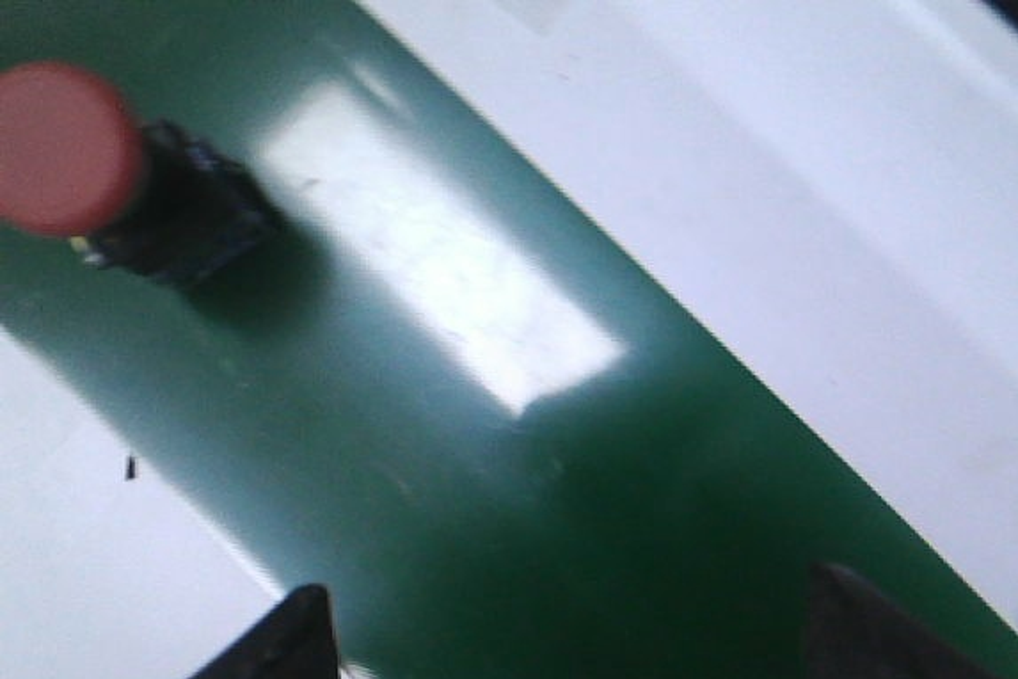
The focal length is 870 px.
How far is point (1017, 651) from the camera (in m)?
0.25
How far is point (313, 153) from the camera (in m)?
0.26
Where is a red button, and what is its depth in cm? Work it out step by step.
Pixel: (73, 160)
Endpoints: (71, 66), (71, 235)
Span in the image = 235 − 66 = 169 px
Actual span ≈ 3.4 cm
Distance from the camera = focal length × actual span ÷ span in the image = 870 × 3.4 ÷ 169 = 17.5 cm
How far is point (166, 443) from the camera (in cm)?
25.3
